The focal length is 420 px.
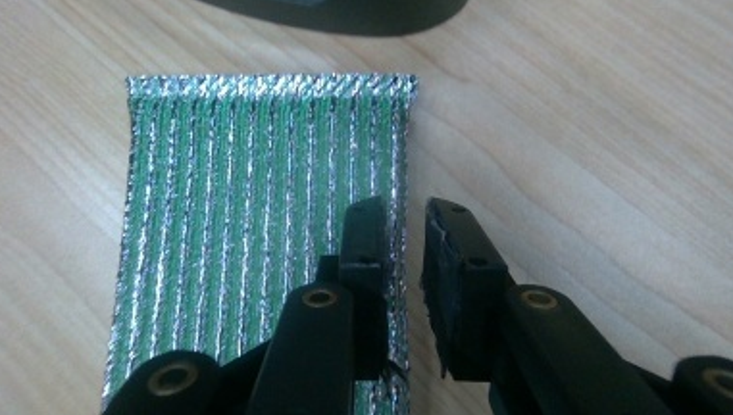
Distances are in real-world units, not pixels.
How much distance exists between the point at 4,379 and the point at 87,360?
27mm

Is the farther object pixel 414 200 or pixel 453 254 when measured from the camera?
pixel 414 200

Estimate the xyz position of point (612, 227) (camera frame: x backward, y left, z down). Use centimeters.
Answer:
(-13.3, -7.8, 0.6)

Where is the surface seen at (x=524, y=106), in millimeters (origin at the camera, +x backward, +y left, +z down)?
(-141, -53, -34)

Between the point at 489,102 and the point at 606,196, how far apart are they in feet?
0.159

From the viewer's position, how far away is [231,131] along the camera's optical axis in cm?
12.3

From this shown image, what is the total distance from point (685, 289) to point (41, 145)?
0.219m

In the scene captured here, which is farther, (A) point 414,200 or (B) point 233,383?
(A) point 414,200

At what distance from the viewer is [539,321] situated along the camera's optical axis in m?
0.066

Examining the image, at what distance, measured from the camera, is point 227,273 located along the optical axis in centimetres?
11.5

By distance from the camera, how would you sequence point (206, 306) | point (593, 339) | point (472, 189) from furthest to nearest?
point (472, 189)
point (206, 306)
point (593, 339)

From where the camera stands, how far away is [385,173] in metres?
0.121

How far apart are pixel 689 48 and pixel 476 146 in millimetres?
81

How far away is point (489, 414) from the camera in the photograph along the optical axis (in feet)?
0.407

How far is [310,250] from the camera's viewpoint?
0.388 ft

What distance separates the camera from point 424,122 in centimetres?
14.1

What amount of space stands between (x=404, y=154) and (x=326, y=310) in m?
0.071

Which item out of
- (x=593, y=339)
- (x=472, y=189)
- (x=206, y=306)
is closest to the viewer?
(x=593, y=339)

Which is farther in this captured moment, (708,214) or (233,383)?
(708,214)

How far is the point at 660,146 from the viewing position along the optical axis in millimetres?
137

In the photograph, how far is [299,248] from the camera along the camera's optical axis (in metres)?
0.118

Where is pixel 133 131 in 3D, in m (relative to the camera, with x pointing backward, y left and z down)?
(-0.120, 0.068, -0.022)

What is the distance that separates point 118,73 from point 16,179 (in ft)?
0.166
